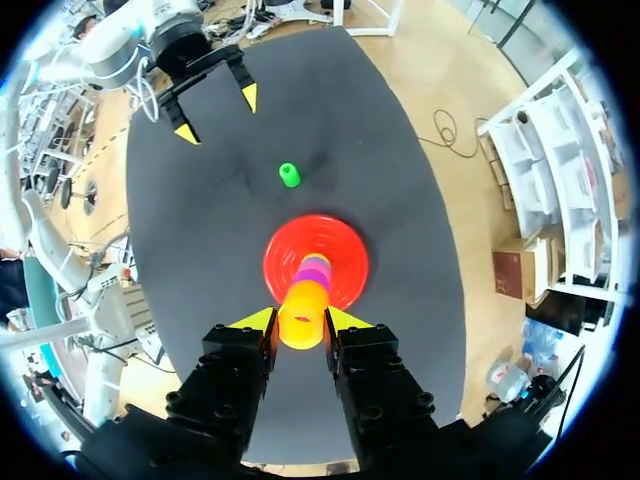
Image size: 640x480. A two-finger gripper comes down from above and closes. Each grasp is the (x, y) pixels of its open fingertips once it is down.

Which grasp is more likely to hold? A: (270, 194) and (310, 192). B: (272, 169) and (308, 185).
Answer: B

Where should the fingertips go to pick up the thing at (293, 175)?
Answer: [[279, 184], [302, 169]]

